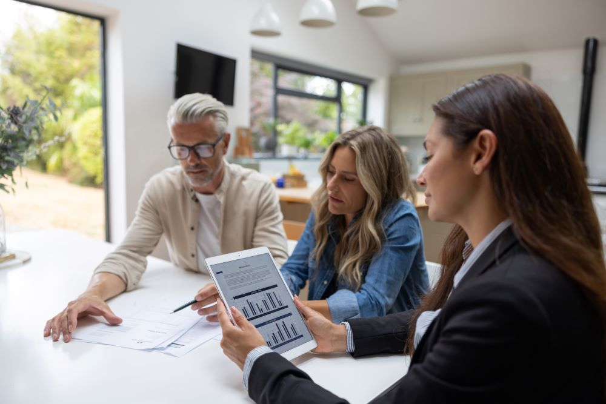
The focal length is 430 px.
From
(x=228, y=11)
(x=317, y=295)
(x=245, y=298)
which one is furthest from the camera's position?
(x=228, y=11)

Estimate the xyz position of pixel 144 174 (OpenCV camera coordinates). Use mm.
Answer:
(-1297, -223, 3496)

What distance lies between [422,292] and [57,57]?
3.41 meters

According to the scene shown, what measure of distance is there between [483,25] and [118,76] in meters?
4.44

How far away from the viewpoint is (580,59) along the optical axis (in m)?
5.37

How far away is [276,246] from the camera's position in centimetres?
177

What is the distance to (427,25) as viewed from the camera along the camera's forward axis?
5.64 m

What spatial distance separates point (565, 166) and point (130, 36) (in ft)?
11.1

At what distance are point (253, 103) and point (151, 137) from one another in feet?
5.36

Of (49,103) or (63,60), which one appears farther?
(63,60)

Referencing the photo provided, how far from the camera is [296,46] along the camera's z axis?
16.0 ft

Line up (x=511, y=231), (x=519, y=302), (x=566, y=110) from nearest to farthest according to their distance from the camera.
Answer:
(x=519, y=302) < (x=511, y=231) < (x=566, y=110)

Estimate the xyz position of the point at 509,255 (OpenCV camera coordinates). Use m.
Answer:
(0.32, 0.08, 0.66)

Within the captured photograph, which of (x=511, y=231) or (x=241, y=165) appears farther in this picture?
(x=241, y=165)

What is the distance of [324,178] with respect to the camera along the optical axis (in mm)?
1623

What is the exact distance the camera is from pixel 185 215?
72.3 inches

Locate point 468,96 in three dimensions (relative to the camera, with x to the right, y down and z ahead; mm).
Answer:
(278, -179, 720)

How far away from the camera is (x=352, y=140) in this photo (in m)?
1.44

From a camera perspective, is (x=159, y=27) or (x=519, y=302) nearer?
(x=519, y=302)

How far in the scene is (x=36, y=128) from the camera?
1.71 meters

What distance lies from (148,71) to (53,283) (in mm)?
2354

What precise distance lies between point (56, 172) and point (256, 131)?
2054mm

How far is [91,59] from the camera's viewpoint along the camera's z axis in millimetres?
3441
